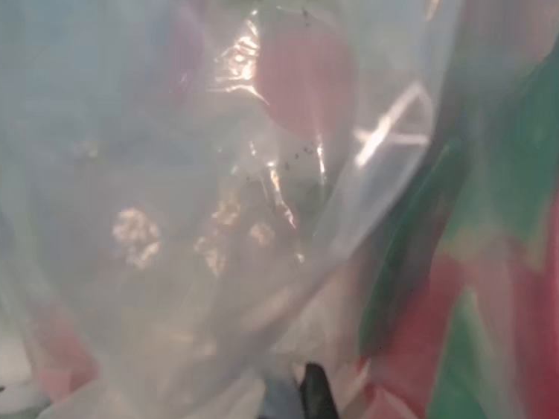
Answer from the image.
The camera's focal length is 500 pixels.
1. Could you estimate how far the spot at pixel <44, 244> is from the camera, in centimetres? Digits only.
11.8
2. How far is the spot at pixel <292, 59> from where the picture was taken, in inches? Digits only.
4.8
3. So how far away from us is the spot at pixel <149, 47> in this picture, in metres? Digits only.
0.108
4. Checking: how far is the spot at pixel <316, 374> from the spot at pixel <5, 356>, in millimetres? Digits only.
77
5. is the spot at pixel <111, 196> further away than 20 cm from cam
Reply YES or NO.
NO
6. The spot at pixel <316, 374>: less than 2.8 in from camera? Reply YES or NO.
NO
